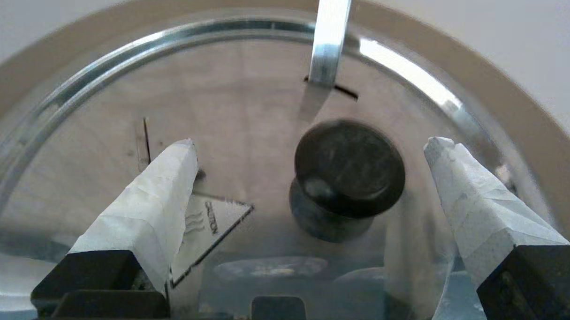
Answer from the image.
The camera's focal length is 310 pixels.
- Please give distance of the surface at (477, 234) from the surface at (395, 217). (Unit: centimetres) Roughly is fine. Just the number.
= 5
- which of the surface at (395, 217) and the surface at (362, 30) does the camera see from farther away
= surface at (362, 30)
- I want to know how far the surface at (354, 148) is from the surface at (176, 214). (Unit: centimetres) Roughly is fine. Just the number.
= 7
- What depth would a depth sensor at the camera report for the surface at (176, 214)? (Unit: centimetres) Roughly is fine. Just the number.
= 10
- how far is it the surface at (362, 30) to the surface at (334, 38)
(Unit: centimetres) Roughly is fine. Just the number.
= 4
- Can you tell how far the surface at (477, 234) is from the camera? (Unit: centimetres) Roughly is fine. Just the number.
= 9
